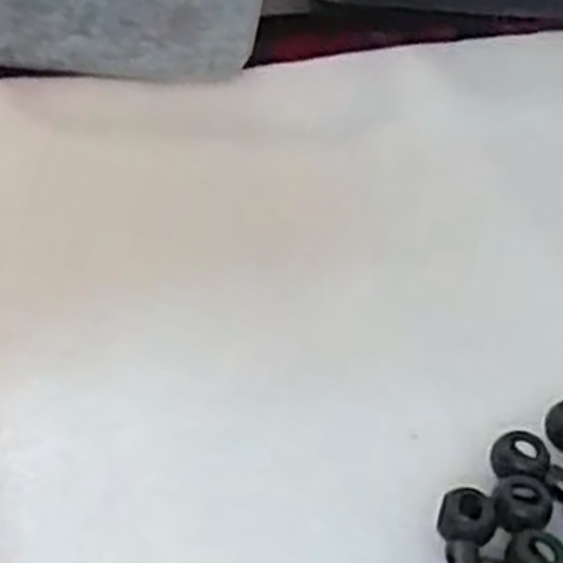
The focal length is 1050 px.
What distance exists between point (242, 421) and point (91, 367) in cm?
5.4

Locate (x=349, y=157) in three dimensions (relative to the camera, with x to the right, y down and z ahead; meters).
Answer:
(0.028, -0.051, 0.436)

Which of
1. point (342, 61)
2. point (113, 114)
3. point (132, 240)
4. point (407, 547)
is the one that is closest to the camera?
point (407, 547)

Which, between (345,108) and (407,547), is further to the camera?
(345,108)

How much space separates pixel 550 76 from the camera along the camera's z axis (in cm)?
49.4

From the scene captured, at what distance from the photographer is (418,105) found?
1.522 ft

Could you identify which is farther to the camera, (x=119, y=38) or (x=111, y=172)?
(x=119, y=38)

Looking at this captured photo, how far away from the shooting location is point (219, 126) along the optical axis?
45.1cm

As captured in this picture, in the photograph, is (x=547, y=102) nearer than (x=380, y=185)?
No

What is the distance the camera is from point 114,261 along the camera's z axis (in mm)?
386

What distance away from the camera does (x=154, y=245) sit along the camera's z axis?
0.397 meters

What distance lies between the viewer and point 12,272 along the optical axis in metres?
0.373

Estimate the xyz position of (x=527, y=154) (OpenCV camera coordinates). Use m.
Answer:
(0.100, -0.052, 0.437)

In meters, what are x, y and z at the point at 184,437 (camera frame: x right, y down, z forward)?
(-0.031, 0.050, 0.335)

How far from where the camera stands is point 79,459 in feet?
1.055

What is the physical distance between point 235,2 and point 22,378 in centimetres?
24.1

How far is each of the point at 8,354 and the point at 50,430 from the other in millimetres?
35

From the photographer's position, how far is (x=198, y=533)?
1.015 ft

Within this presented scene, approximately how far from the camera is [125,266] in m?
0.386

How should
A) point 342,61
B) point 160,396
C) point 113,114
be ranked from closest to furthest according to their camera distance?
point 160,396 < point 113,114 < point 342,61

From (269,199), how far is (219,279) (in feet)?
0.152

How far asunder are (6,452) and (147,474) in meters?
0.044

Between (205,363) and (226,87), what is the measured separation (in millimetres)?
163
